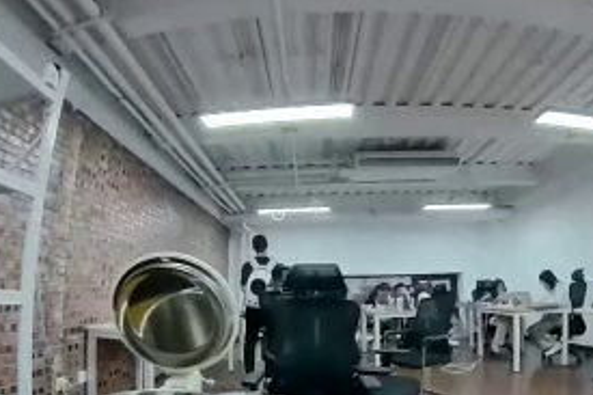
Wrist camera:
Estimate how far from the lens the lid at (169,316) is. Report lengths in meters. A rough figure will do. Looks like 0.30 meters.
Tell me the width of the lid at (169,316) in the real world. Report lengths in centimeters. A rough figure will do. The lid at (169,316): about 12 centimeters.
